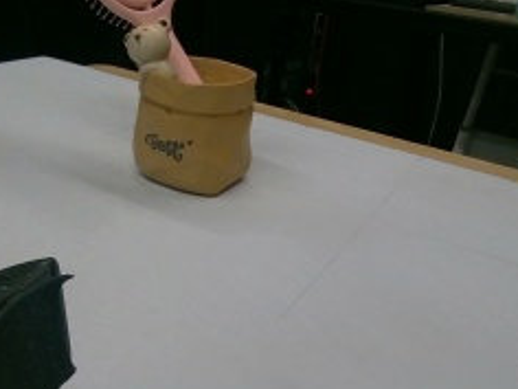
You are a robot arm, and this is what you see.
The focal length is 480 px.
The physical width of the small tan pouch-shaped holder comes out to 7.5 cm.
